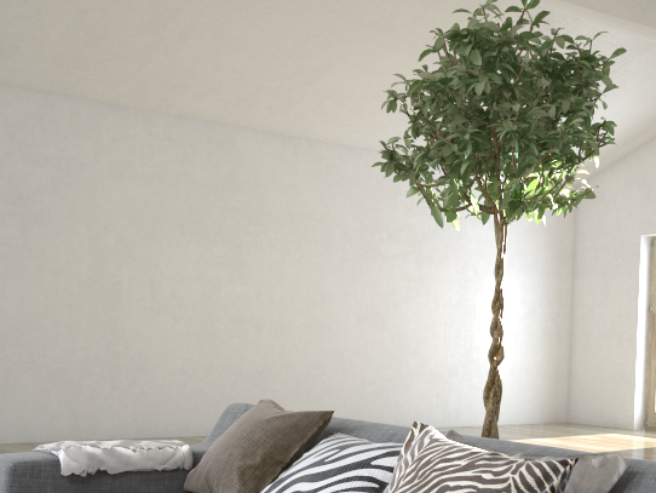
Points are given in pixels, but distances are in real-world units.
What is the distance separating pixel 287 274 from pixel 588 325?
3944 mm

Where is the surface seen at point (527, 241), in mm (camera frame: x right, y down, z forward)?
(2232, -59, 11957)

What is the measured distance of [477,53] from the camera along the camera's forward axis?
3.12 metres

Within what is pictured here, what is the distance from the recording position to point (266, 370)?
9974 millimetres

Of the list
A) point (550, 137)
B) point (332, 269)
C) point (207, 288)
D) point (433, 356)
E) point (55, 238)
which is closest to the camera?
point (550, 137)

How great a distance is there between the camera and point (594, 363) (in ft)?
39.3

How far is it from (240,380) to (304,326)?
0.84 meters

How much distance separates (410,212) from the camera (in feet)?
36.2

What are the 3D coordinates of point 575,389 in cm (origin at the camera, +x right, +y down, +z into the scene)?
(287, 165, 1219)

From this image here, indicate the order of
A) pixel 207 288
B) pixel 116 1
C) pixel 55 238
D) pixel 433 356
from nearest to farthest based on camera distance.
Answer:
pixel 116 1, pixel 55 238, pixel 207 288, pixel 433 356

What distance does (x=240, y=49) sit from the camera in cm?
881

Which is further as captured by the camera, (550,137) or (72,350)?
(72,350)

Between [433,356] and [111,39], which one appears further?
[433,356]

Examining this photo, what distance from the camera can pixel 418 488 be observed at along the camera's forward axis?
235cm

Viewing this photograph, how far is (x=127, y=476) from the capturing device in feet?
11.4

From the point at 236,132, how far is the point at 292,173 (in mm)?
665

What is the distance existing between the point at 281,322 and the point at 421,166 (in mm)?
6504

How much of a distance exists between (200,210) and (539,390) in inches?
182

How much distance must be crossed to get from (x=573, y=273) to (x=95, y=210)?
18.9ft

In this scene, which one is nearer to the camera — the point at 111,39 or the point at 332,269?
the point at 111,39

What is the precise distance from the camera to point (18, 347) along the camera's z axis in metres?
8.72

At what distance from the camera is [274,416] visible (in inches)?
130

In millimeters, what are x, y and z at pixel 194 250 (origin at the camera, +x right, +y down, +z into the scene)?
(-1153, 44, 9619)
